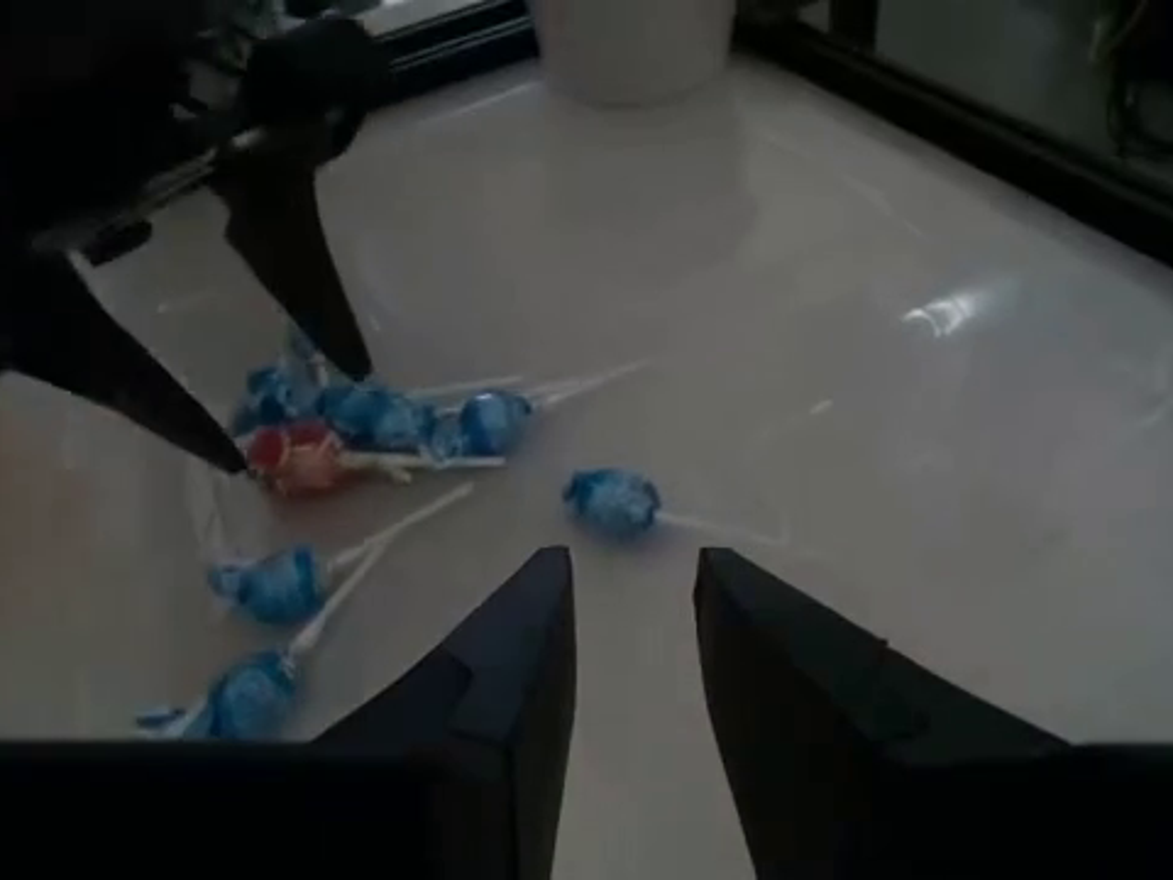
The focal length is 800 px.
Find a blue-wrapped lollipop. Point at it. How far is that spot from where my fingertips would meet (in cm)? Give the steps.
Where the fingertips would meet: pixel (643, 580), depth ≈ 10.9 cm
Blue-wrapped lollipop: pixel (612, 497), depth ≈ 24.3 cm
Forward = object depth - fingertip depth = 24.3 - 10.9 = 13.4 cm
Right of the fingertips ≈ 0.4 cm
Down from the fingertips ≈ -0.2 cm
Total distance = √(forward² + right² + down²) = √(13.4² + 0.4² + (-0.2)²) = 13.4 cm
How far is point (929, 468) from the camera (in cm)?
25.6
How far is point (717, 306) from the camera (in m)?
0.324
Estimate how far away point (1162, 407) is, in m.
0.260
